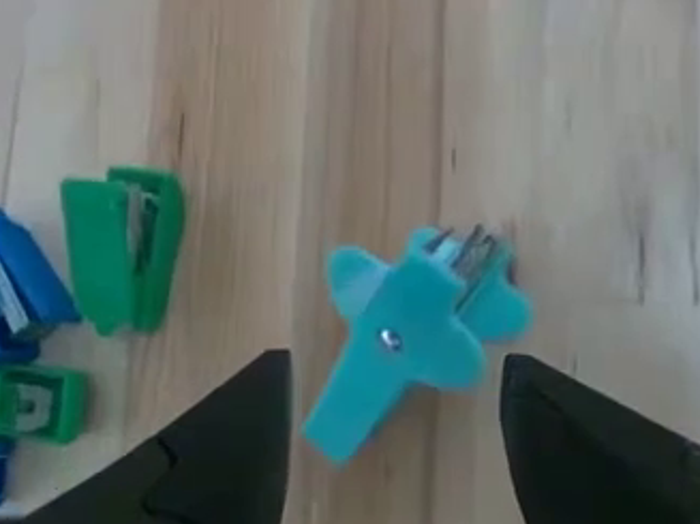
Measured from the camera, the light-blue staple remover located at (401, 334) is 0.121 m away.
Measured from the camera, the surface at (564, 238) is 0.151 m away.
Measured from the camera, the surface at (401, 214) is 0.161 m away.
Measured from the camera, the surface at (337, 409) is 0.135 m away.
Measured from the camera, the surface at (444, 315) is 0.116 m away.
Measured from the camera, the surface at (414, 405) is 0.155 m away.
